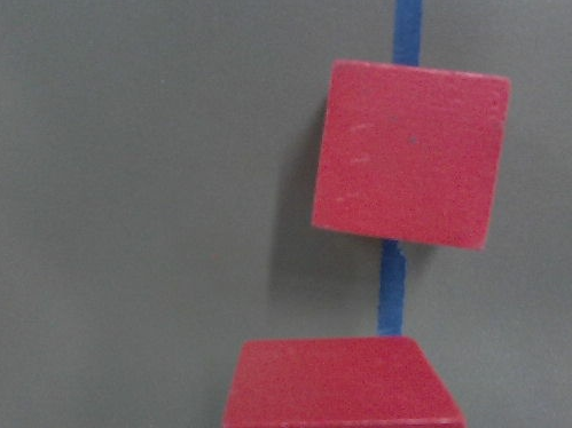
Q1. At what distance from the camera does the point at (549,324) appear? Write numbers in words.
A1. Twenty centimetres.

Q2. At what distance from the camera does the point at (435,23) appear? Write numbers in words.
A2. Twenty centimetres.

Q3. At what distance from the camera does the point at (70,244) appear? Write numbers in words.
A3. Twenty-two centimetres.

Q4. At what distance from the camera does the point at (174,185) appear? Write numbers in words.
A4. Twenty-one centimetres.

